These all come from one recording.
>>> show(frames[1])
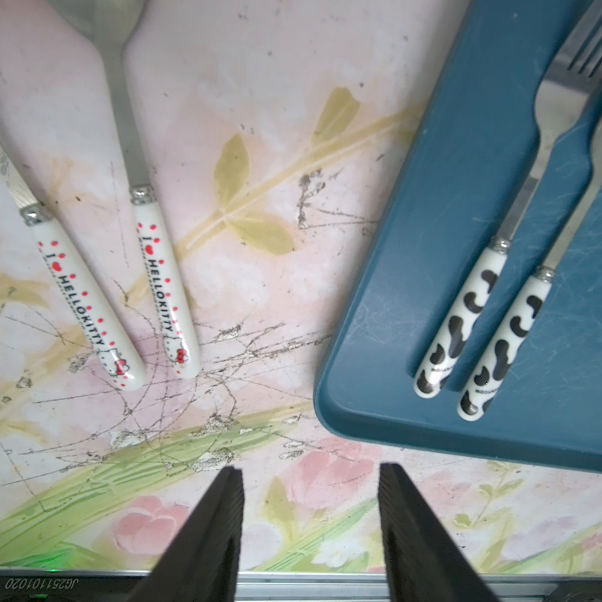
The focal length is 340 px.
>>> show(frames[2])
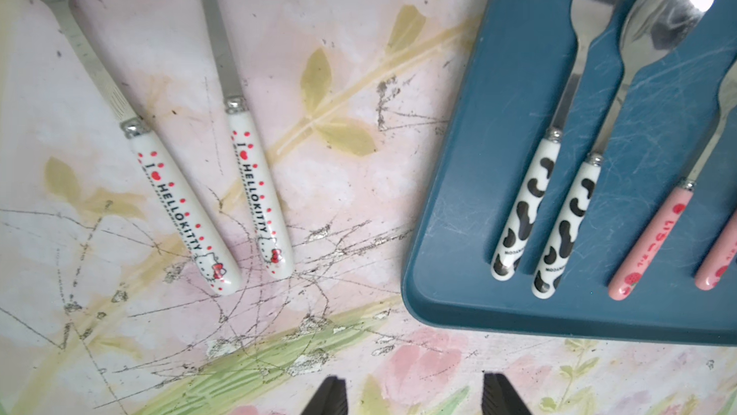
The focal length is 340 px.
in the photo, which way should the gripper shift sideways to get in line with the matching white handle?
left
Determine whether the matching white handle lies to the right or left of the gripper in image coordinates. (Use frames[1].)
right
